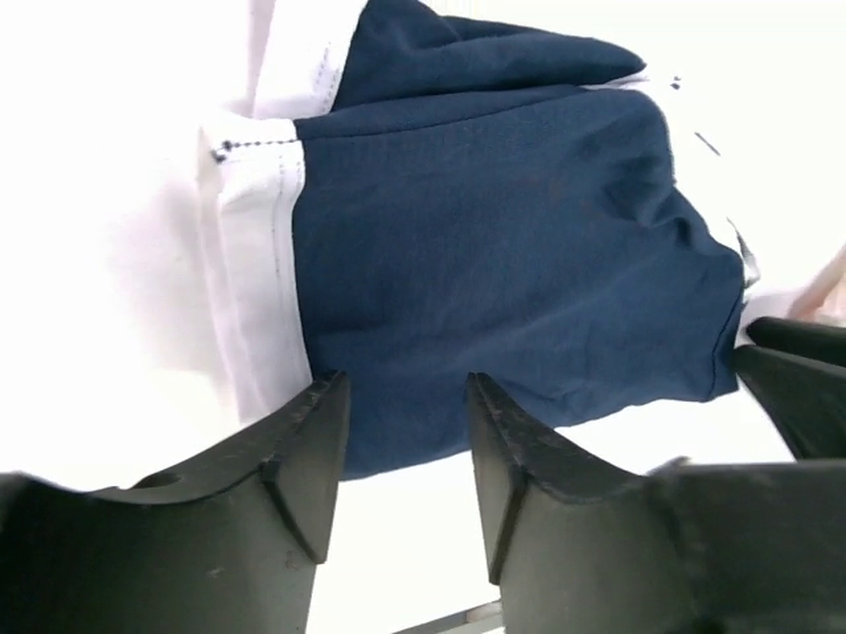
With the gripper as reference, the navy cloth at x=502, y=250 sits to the right.
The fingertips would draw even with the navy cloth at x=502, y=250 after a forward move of 4.0 cm.
